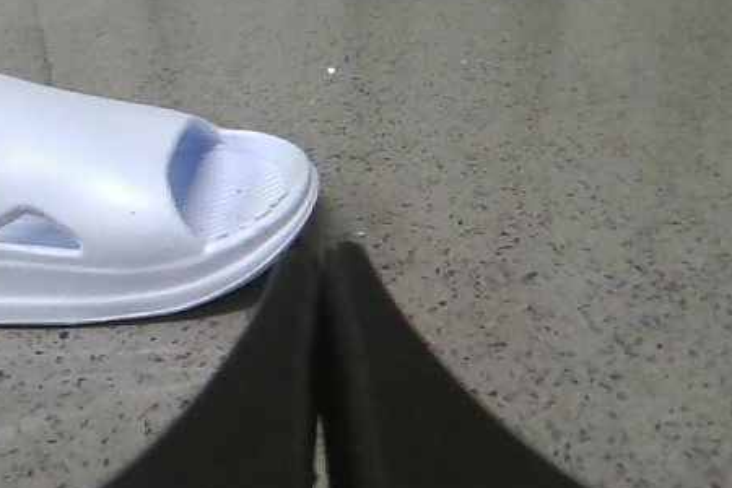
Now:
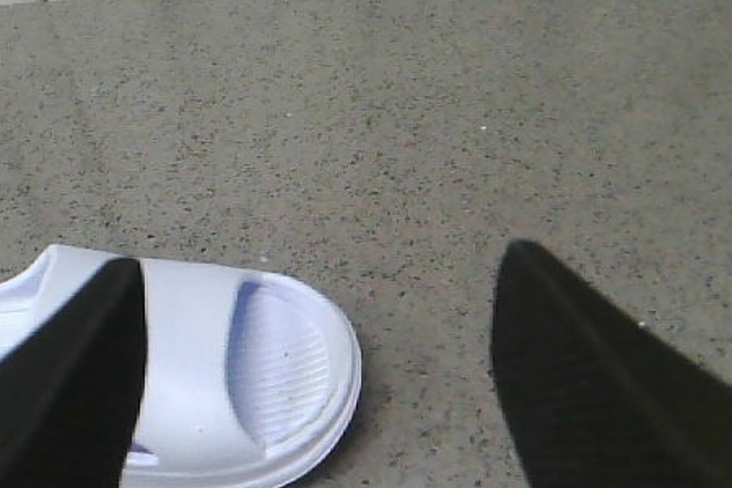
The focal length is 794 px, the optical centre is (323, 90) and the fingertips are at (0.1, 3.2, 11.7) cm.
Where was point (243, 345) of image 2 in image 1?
[194, 190]
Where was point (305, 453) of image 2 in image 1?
[248, 251]
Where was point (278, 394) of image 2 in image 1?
[227, 218]
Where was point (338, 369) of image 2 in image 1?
[293, 178]
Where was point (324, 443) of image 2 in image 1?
[271, 243]
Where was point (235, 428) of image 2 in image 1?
[172, 215]
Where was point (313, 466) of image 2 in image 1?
[256, 271]
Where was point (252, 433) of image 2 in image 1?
[192, 229]
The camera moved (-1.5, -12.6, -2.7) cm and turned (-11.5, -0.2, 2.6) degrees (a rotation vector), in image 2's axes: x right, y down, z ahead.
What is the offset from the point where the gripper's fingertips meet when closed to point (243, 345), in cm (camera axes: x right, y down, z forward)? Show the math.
Same point in image 1: (194, 190)
Lens distortion: small
With the camera's turn undone = (194, 190) rotated by (11.5, 0.2, -2.6) degrees = (199, 36)
Shift in y = 36 - 345 = -309 px
Pixels from centre = 36 - 90 = -54 px
Depth = (focal length * move down - pixels from centre * move ahead) / shift = (794 * (-12.6) - (-54) * (-2.7)) / (-309) = (-10004.4 - 145.8) / (-309) = -10150.2 / (-309) = 32.8 cm
Right of the camera = (x - centre x) * depth / focal length = (243 - 323) * 32.8 / 794 = -3.3 cm
Down from the camera = (y - centre y) * depth / focal length = (345 - 90) * 32.8 / 794 = 10.5 cm
From the fingertips = (right, down, depth) - fingertips = (-3.3, 10.5, 32.8) - (0.1, 3.2, 11.7) = (-3.4, 7.3, 21.1) cm
Between the fingers? no
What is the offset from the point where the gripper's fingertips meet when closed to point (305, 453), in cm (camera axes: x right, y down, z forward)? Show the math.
Same point in image 1: (248, 251)
Lens distortion: small
With the camera's turn undone = (248, 251) rotated by (11.5, 0.2, -2.6) degrees = (256, 93)
Shift in y = 93 - 453 = -360 px
Pixels from centre = 93 - 90 = 3 px
Depth = (focal length * move down - pixels from centre * move ahead) / shift = (794 * (-12.6) - 3 * (-2.7)) / (-360) = (-10004.4 - (-8.1)) / (-360) = -9996.3 / (-360) = 27.8 cm
Right of the camera = (x - centre x) * depth / focal length = (305 - 323) * 27.8 / 794 = -0.6 cm
Down from the camera = (y - centre y) * depth / focal length = (453 - 90) * 27.8 / 794 = 12.7 cm
From the fingertips = (right, down, depth) - fingertips = (-0.6, 12.7, 27.8) - (0.1, 3.2, 11.7) = (-0.7, 9.5, 16.1) cm
Between the fingers? no
